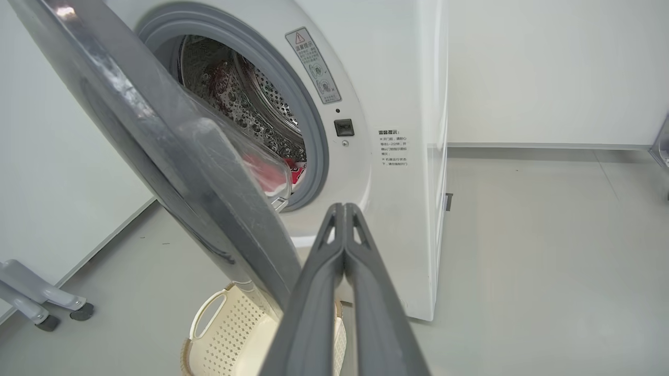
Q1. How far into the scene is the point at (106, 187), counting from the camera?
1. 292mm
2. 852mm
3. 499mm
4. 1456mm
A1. 2

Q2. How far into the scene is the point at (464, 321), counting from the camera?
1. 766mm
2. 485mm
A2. 2

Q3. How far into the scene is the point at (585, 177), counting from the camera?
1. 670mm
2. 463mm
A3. 1

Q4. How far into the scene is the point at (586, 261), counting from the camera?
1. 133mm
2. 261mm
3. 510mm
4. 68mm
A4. 3

